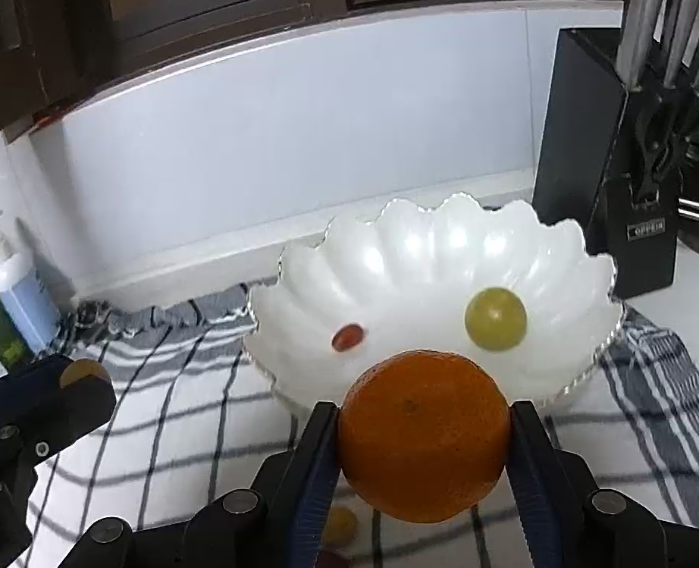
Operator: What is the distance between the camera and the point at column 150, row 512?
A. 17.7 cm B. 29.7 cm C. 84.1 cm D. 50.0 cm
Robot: B
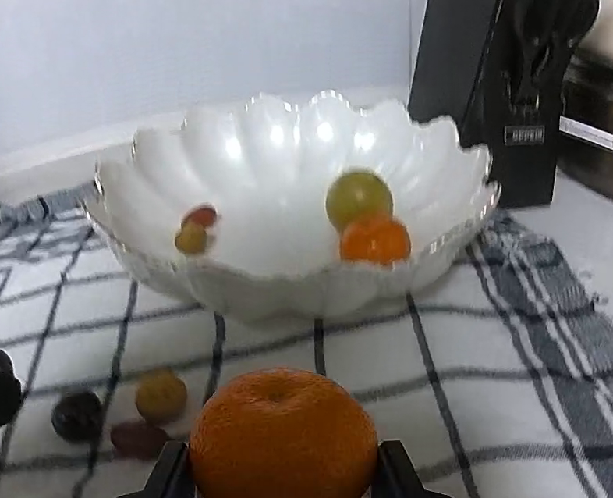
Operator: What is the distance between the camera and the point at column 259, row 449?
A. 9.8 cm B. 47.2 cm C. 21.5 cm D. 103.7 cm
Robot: A
